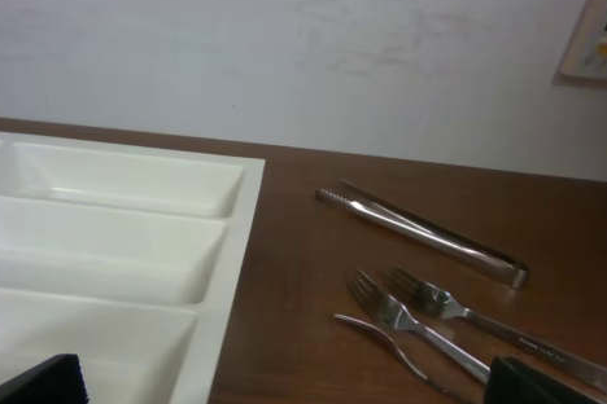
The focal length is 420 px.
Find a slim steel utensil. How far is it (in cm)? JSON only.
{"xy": [368, 206], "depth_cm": 46.9}
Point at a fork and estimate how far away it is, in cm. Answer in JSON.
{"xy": [432, 301], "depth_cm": 34.3}
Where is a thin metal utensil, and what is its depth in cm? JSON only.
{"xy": [357, 323], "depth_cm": 32.6}
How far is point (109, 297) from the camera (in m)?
0.324
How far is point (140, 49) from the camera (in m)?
0.554
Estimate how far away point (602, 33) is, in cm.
50.4
